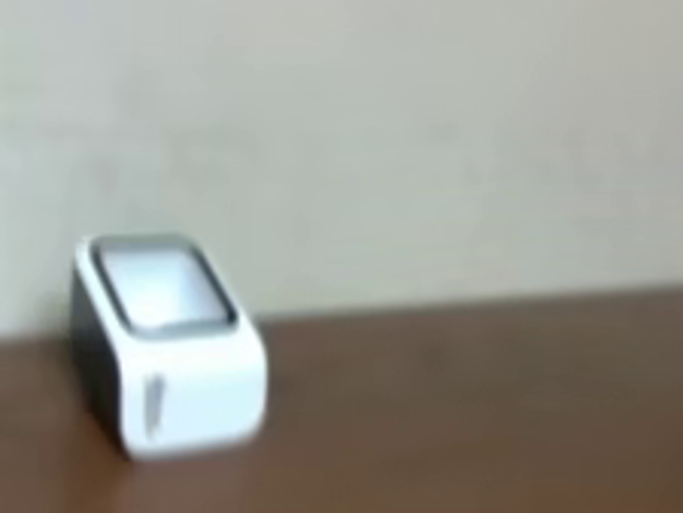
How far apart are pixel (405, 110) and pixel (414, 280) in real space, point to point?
Roughly 14.7 centimetres.

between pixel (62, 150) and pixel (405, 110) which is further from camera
Pixel (405, 110) is farther.

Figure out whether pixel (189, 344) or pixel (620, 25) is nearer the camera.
That's pixel (189, 344).

